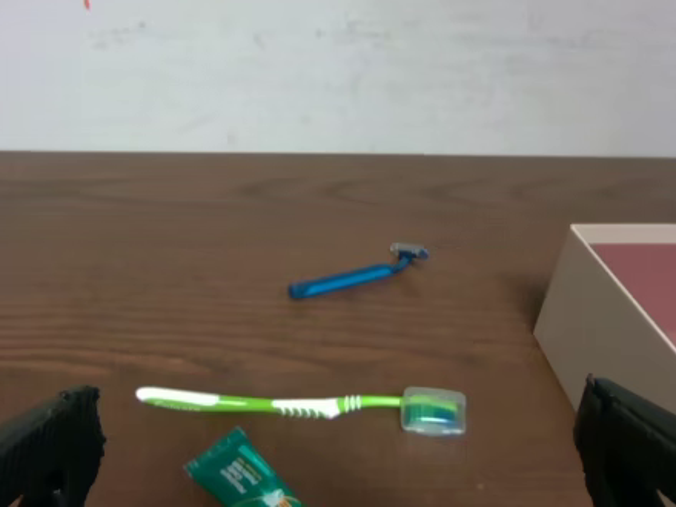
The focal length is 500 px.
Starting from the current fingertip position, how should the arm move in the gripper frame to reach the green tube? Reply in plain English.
For the tool tip to get to the green tube, move it 0.049 m to the left, 0.146 m down and 0.100 m forward.
